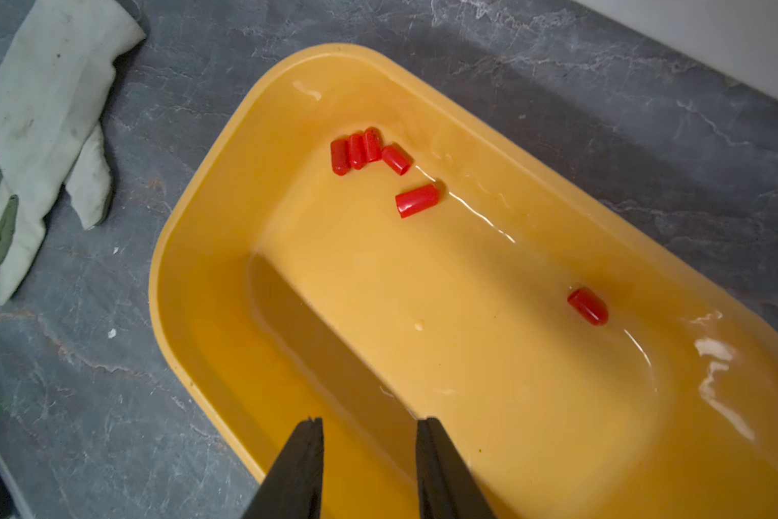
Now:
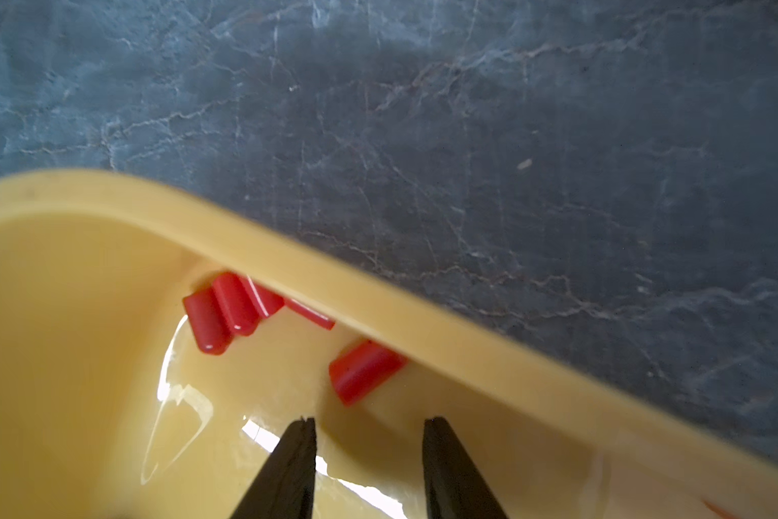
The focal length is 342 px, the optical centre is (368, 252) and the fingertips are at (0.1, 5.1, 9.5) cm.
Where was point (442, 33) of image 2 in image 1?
[496, 42]
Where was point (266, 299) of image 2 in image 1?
[373, 152]
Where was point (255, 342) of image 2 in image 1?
[360, 175]
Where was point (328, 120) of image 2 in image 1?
[426, 74]
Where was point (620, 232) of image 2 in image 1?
[562, 161]
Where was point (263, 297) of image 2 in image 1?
[372, 150]
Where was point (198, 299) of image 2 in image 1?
[339, 143]
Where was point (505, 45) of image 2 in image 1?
[527, 55]
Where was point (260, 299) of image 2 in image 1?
[370, 152]
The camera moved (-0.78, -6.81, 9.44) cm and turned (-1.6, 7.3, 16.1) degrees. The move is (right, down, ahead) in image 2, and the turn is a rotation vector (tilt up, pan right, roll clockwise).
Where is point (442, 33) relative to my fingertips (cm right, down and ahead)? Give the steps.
In image 1: (496, 42)
Lens distortion: small, but non-square pixels can throw off triangulation
Estimated depth ~ 10.0 cm
Right of the camera ~ 2.2 cm
Down from the camera ~ -6.0 cm
From the fingertips = (right, down, depth) - fingertips = (2.2, -6.0, 10.0) - (0.1, 5.1, 9.5) = (2.1, -11.1, 0.5) cm
If I closed now, would that point be between the fingertips? no
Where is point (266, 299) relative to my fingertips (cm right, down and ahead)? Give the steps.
In image 1: (373, 152)
Lens distortion: small, but non-square pixels can throw off triangulation
Estimated depth ~ 10.1 cm
Right of the camera = (x - centre x) * depth / focal length = (266 - 368) * 10.1 / 342 = -3.0 cm
Down from the camera = (y - centre y) * depth / focal length = (299 - 252) * 10.1 / 342 = 1.4 cm
From the fingertips = (right, down, depth) - fingertips = (-3.0, 1.4, 10.1) - (0.1, 5.1, 9.5) = (-3.1, -3.7, 0.6) cm
If I closed now, would that point be between the fingertips? no
